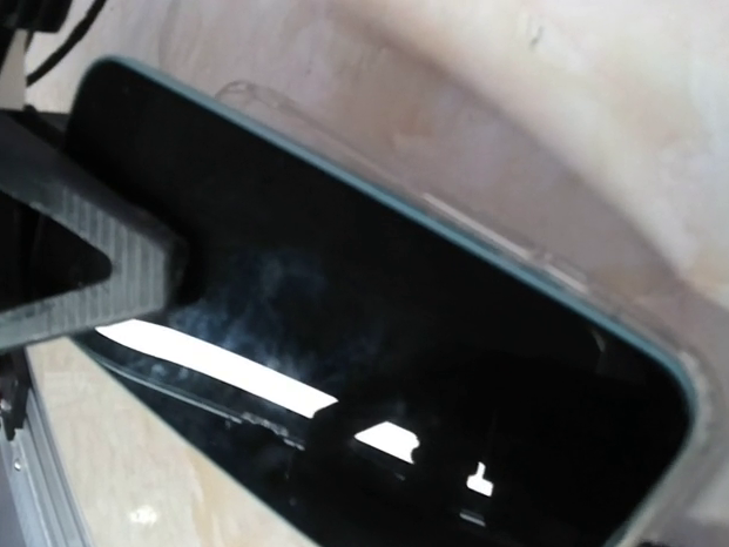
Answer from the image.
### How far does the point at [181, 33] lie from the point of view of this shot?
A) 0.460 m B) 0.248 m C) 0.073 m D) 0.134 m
B

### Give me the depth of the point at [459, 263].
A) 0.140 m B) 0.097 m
B

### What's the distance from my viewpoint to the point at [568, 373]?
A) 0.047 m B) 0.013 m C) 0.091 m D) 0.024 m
C

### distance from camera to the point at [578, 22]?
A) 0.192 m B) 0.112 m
B

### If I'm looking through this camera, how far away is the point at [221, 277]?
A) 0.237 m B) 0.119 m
B

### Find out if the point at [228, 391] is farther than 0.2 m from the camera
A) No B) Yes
A

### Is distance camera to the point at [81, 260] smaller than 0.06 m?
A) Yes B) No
B

